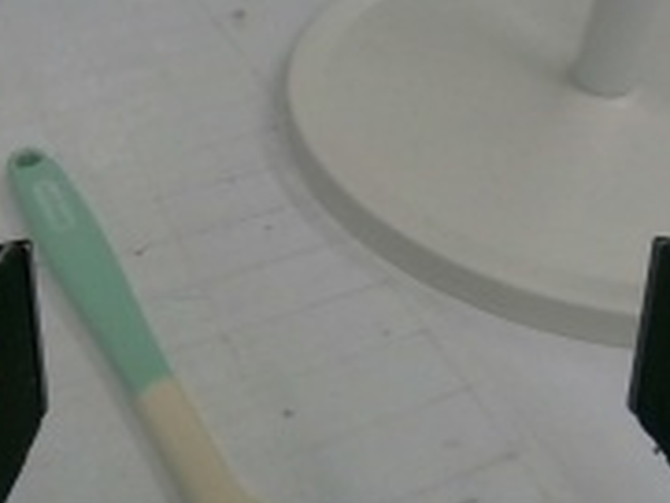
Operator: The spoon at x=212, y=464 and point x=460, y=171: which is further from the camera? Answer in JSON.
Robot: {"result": "point x=460, y=171"}
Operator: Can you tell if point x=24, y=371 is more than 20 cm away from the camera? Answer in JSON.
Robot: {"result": false}
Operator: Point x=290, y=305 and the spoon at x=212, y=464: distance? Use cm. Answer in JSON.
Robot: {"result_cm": 5.1}
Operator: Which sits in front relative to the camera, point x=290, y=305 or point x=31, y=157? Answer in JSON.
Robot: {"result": "point x=290, y=305"}
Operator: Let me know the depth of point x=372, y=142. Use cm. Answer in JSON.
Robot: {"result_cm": 24.2}
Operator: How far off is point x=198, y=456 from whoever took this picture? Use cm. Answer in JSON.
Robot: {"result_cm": 17.4}
